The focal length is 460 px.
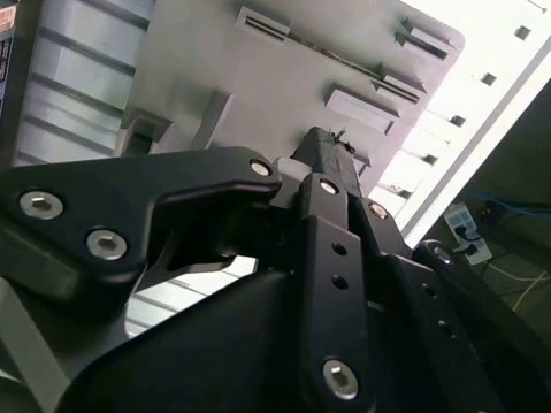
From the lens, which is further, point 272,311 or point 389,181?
point 389,181

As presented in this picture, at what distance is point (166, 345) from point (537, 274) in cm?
170.7

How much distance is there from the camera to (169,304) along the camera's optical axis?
19.65 inches

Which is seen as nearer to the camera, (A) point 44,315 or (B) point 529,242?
(A) point 44,315

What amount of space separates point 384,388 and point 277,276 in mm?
28

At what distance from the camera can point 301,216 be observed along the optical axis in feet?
0.34

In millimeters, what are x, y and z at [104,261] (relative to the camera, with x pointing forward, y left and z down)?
(70, 26, 8)

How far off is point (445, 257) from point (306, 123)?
0.852 ft

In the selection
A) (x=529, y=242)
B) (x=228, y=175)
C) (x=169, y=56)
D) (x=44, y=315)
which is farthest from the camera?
(x=529, y=242)

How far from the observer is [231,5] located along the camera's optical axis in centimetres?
31.8

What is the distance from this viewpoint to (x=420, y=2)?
0.31 metres

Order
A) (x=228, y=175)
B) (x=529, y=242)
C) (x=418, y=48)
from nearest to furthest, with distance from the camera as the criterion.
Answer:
(x=228, y=175), (x=418, y=48), (x=529, y=242)

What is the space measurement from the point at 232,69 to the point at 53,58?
0.467 ft

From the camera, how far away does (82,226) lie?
73 mm

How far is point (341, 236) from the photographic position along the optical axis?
0.324ft

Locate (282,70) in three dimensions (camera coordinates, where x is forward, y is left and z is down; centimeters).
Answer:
(34.1, -0.5, -10.3)

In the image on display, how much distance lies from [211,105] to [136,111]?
63 millimetres

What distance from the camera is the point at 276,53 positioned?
334 mm

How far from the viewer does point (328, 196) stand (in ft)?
0.38

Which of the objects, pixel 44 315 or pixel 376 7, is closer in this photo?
pixel 44 315

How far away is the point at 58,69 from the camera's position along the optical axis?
0.36 m

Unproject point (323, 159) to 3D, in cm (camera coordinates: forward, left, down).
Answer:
(14.3, -1.5, -1.5)

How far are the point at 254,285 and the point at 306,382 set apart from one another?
0.03 m
